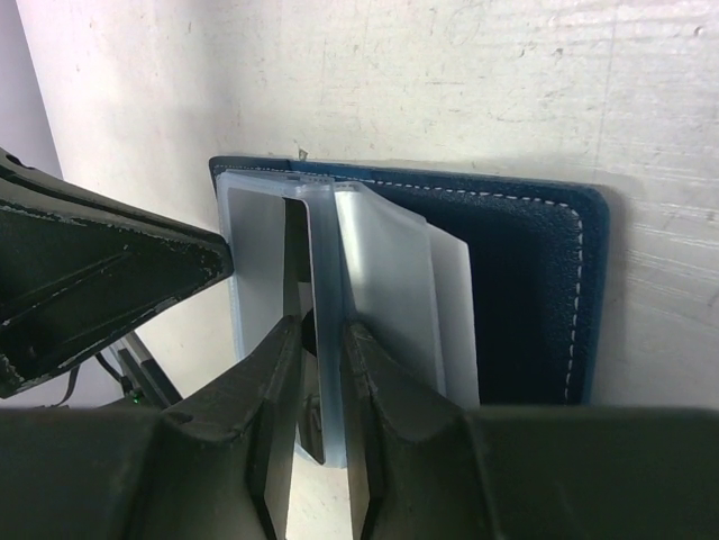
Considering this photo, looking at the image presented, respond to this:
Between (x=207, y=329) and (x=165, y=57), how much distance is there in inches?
5.78

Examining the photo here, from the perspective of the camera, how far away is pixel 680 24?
0.070 meters

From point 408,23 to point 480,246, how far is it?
0.167 ft

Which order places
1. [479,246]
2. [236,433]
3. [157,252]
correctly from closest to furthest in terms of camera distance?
[236,433] → [479,246] → [157,252]

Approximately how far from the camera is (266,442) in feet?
0.255

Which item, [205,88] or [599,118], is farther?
[205,88]

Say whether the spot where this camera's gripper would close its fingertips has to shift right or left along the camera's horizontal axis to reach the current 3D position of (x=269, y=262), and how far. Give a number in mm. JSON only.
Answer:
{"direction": "left", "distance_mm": 18}

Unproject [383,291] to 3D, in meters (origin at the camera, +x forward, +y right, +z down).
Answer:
(0.132, 0.006, 0.006)

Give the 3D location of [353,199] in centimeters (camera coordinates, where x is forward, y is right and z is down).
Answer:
(13.1, -0.2, -1.9)

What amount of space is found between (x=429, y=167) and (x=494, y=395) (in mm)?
55

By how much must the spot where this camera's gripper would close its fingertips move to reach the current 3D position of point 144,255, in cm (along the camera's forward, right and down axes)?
(1.6, -6.2, -2.3)

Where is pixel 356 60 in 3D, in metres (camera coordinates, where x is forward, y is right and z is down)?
(0.121, -0.001, -0.052)

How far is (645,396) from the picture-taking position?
0.089 meters

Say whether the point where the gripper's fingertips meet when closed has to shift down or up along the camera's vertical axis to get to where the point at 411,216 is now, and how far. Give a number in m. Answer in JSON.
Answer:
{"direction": "up", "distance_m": 0.031}

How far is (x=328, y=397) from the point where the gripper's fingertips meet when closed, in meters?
0.023

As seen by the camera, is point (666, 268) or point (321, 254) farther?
point (321, 254)

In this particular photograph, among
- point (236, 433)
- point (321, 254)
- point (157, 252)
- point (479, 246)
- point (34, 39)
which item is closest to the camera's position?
point (236, 433)

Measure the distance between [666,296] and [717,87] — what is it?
32mm

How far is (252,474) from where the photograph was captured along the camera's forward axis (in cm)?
6.3

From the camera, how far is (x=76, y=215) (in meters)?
0.149

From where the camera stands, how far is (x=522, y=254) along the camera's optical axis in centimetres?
9.9

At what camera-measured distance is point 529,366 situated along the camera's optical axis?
0.349 ft

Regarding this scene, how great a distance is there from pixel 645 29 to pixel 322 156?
8.8cm

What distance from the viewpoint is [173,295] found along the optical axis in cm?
17.4

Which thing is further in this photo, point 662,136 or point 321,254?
point 321,254

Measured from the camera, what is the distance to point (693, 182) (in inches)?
2.91
